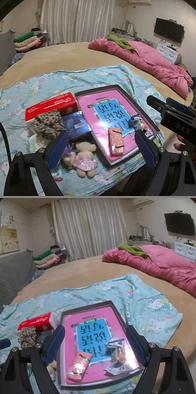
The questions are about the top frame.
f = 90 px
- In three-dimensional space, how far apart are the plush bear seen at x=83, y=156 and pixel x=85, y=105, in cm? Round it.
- 21 cm
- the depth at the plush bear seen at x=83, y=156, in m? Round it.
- 0.20 m
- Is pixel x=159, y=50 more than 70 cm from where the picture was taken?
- Yes
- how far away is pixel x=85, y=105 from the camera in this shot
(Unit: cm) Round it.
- 37 cm
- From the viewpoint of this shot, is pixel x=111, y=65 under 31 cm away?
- No
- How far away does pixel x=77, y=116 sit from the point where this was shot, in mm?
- 256 mm
